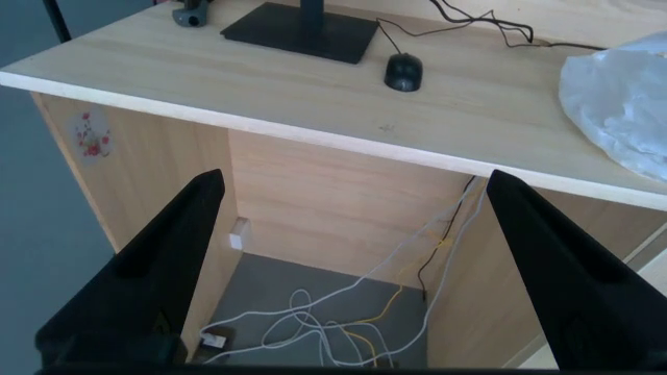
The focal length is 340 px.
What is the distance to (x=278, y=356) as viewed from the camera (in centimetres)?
113.4

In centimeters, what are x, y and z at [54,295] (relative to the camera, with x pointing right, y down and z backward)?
(-100.9, 35.5, -122.4)

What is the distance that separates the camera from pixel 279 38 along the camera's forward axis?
0.548 metres

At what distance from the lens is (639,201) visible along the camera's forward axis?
1.192 ft

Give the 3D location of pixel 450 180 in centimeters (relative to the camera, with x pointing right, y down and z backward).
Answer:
(32.1, -4.2, -96.2)

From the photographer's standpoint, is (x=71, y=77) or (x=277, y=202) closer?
(x=71, y=77)

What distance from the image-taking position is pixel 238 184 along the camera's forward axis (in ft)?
3.617

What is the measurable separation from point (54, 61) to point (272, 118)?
30.5cm

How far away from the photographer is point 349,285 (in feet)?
4.247

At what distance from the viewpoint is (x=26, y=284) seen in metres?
1.174

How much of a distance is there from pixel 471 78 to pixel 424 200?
1.746 feet

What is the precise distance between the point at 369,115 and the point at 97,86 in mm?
321

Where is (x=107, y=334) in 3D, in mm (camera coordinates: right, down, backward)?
(-45, 27, -67)

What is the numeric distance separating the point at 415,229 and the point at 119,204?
32.27 inches

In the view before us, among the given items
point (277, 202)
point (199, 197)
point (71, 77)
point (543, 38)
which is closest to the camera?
point (199, 197)

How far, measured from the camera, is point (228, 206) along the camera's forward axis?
1.115 meters

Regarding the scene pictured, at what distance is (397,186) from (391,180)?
0.095 feet

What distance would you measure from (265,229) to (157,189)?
544mm

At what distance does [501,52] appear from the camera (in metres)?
0.633

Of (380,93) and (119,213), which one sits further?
(119,213)

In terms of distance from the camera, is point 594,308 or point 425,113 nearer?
point 594,308

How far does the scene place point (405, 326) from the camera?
121.9 centimetres

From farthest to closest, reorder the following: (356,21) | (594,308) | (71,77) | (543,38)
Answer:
(543,38), (356,21), (71,77), (594,308)
